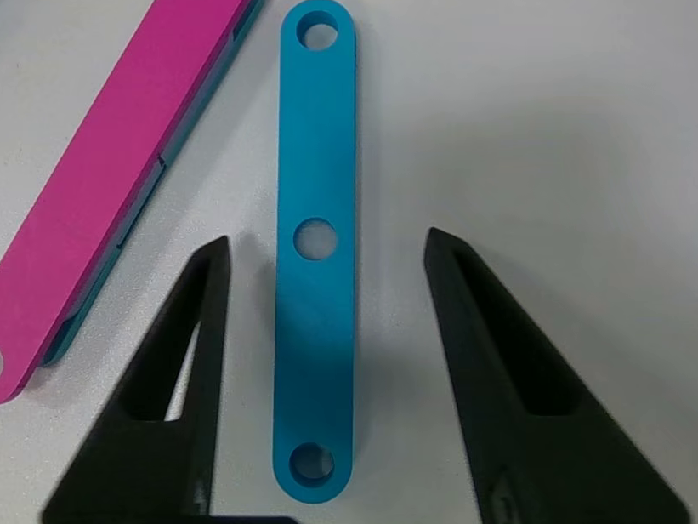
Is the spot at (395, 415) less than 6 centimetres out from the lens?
no
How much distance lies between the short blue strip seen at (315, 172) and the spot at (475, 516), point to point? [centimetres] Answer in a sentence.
A straight line from the short blue strip seen at (315, 172) to the spot at (475, 516) would be 8.7 centimetres long.
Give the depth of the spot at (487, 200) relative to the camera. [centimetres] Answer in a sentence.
The camera is separated from the spot at (487, 200) by 13.8 centimetres.
